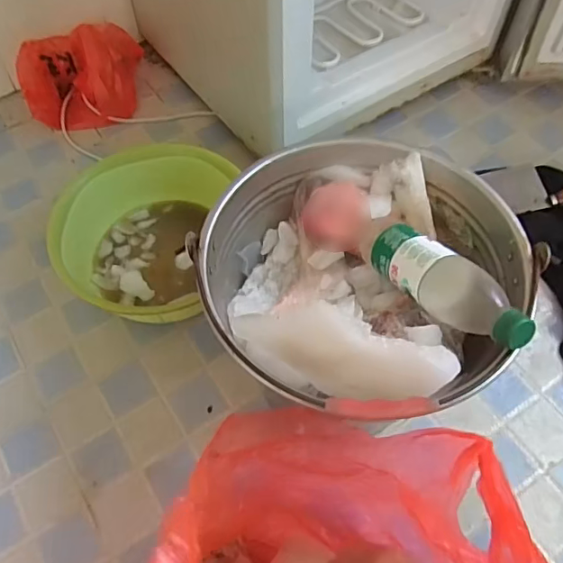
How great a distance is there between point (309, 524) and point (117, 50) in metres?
0.875

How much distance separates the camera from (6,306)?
2.569 feet

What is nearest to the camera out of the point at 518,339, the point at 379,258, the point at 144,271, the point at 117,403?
the point at 518,339

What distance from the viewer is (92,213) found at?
81.1cm

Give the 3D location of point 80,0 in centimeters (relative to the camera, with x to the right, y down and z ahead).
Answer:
(-39.9, -55.8, 100.9)

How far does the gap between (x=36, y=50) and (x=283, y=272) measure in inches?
28.86

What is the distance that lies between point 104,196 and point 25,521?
484 millimetres

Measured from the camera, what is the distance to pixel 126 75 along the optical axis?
3.204 feet

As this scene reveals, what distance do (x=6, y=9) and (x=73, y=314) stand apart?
61.4 centimetres

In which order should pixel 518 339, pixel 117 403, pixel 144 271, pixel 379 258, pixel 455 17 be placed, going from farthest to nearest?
1. pixel 455 17
2. pixel 144 271
3. pixel 117 403
4. pixel 379 258
5. pixel 518 339

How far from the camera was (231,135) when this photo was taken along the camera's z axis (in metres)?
0.959

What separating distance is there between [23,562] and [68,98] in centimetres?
83.5

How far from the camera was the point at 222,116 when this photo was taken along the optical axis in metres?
0.962

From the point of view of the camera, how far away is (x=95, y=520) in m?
0.634

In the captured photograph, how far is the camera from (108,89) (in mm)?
973

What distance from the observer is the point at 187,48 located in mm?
984

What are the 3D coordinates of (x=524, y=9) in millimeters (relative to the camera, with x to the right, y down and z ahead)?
(425, -476, 920)

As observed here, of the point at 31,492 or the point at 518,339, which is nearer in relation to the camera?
the point at 518,339

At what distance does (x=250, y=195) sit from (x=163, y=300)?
0.279 metres

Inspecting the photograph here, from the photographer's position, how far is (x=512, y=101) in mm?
1040

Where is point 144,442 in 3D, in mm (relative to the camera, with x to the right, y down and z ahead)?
(-187, 220, 686)

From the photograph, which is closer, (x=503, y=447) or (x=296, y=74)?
(x=503, y=447)

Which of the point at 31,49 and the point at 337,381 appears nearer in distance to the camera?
the point at 337,381
